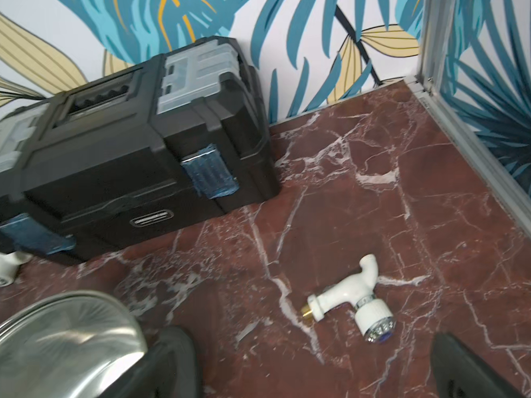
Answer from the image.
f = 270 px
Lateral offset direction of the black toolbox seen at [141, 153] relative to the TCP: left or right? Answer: left
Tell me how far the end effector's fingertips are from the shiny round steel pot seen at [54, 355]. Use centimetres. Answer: 38.2 cm
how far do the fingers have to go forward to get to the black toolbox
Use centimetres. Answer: 23.7 cm
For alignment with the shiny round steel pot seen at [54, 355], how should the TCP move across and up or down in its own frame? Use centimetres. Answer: left 28.9 cm, down 20.9 cm
